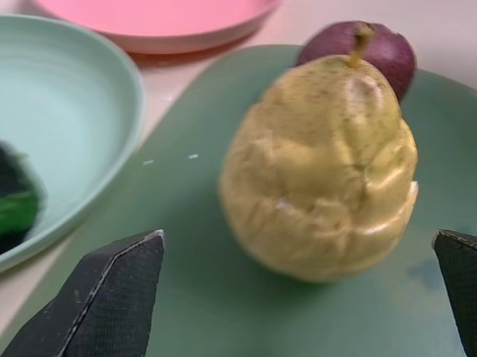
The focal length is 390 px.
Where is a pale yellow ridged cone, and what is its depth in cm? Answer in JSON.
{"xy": [319, 188], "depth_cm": 10.9}
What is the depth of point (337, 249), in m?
0.12
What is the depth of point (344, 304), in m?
0.16
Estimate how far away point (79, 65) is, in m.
0.23
